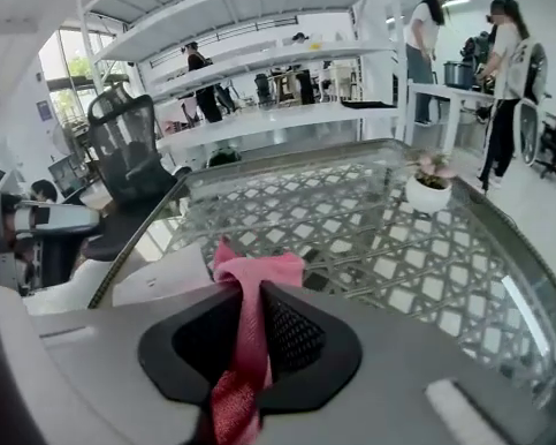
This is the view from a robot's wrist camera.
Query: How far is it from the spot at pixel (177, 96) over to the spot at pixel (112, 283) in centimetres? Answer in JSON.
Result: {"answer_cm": 169.5}
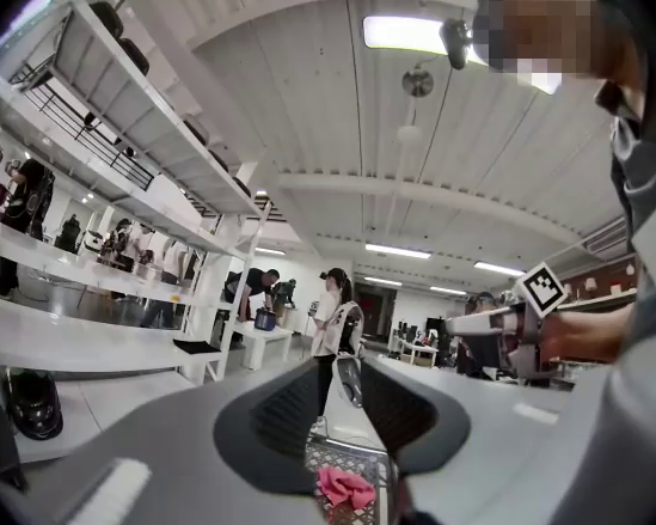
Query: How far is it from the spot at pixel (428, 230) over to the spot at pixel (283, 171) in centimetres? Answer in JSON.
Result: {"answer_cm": 268.0}
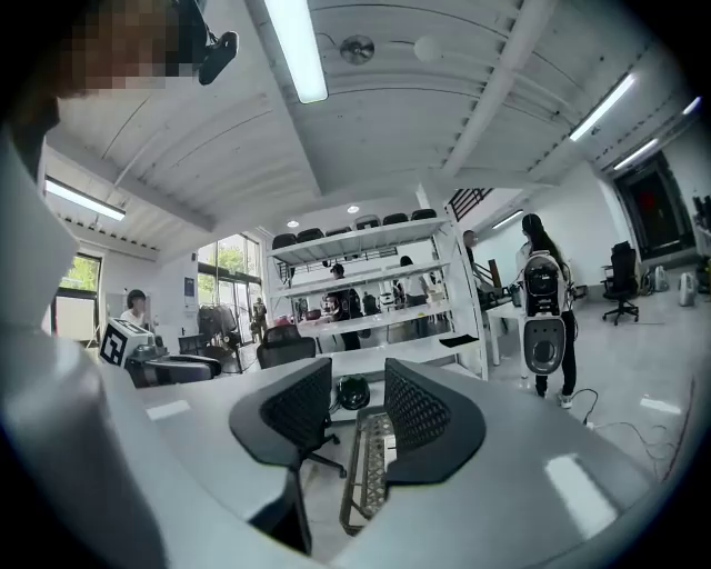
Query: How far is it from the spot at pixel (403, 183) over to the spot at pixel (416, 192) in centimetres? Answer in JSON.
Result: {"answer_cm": 29.7}
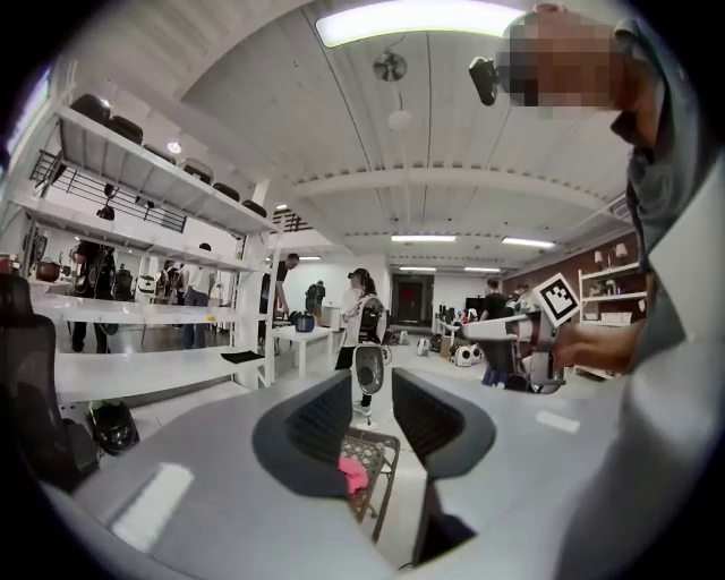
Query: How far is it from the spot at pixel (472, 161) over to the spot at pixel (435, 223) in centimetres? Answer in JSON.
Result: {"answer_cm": 176.1}
